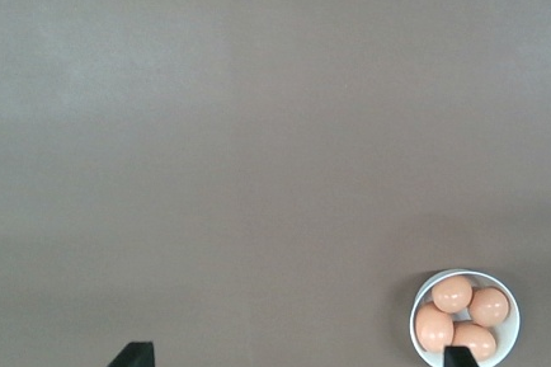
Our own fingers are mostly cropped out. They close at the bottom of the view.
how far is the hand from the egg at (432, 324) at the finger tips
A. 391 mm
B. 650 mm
A. 391 mm
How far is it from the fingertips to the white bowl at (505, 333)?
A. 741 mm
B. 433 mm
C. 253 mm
B. 433 mm
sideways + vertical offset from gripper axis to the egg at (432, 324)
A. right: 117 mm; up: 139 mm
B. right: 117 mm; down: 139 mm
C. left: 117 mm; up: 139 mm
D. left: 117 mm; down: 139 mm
B. right: 117 mm; down: 139 mm
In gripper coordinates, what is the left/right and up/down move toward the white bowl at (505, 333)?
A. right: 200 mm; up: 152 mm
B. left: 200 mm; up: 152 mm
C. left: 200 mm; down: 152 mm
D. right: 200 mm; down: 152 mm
D. right: 200 mm; down: 152 mm
